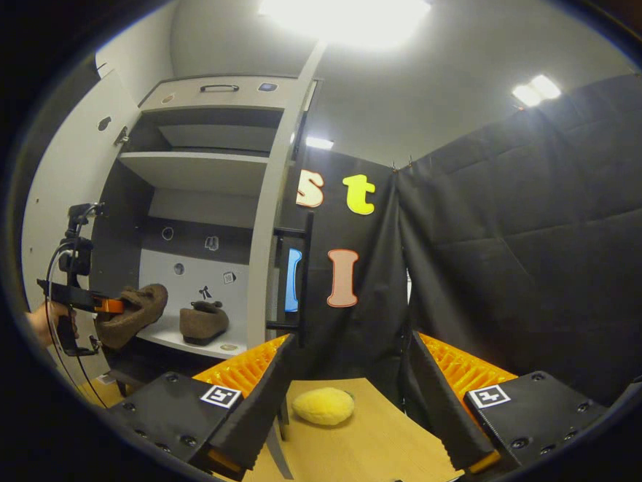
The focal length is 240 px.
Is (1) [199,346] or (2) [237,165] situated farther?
(2) [237,165]

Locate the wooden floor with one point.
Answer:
(354, 445)

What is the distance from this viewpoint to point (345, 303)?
1.213 metres

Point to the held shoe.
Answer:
[135,312]

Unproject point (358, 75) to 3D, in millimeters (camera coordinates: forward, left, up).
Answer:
(1317, -224, 1398)

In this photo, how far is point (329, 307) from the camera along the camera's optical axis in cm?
118.6

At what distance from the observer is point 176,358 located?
0.553 metres

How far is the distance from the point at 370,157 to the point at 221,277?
125.7cm

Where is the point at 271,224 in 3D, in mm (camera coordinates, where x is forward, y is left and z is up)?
(185, 40, 14)

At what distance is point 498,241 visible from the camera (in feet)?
2.266

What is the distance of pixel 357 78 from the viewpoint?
1323 mm

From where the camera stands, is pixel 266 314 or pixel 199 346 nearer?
pixel 266 314

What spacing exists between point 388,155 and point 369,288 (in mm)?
978

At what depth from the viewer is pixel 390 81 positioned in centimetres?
130.3

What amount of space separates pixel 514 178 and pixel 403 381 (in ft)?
4.135

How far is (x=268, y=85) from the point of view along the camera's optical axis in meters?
0.478

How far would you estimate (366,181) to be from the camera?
4.581 feet

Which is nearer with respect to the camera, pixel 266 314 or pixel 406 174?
pixel 266 314

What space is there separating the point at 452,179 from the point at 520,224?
46.6cm
